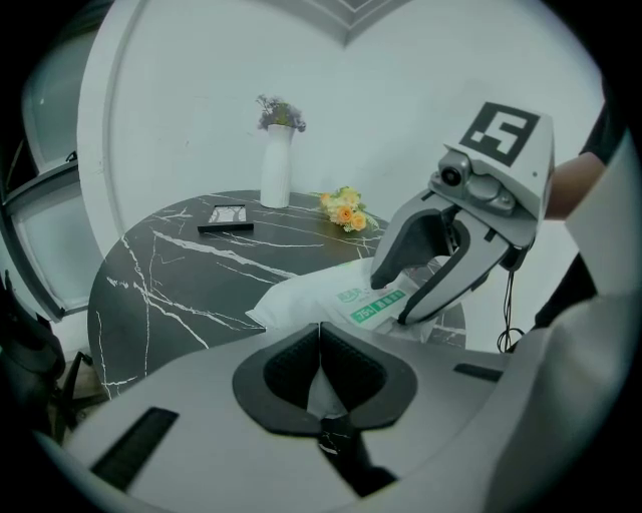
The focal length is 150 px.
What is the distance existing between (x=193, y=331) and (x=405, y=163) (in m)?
0.69

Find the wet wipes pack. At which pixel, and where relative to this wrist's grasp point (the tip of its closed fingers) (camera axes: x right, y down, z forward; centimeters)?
(324,298), offset (-0.3, -1.2, 2.3)

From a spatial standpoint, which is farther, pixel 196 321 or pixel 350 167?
pixel 350 167

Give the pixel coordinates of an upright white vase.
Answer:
(275, 169)

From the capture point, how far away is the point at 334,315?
12.4cm

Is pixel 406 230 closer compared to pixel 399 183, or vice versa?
pixel 406 230

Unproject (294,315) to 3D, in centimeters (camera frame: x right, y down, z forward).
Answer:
(-2.1, 5.3, 12.1)

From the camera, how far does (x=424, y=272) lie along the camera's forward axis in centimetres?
29.1

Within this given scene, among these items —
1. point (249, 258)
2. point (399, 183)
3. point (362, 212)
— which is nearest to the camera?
point (249, 258)

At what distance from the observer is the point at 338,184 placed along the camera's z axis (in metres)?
0.73

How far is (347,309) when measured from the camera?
0.421 feet

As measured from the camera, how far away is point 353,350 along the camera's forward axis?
7.0 centimetres

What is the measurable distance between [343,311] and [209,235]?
0.907 ft

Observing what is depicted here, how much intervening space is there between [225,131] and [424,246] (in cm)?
69.9

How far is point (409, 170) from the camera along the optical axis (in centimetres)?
46.2

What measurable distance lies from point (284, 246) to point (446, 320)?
29.8 centimetres

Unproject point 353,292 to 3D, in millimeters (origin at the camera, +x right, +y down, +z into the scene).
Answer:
(33, 39, 143)

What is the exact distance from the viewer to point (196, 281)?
0.529 feet

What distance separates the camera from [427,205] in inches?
4.81
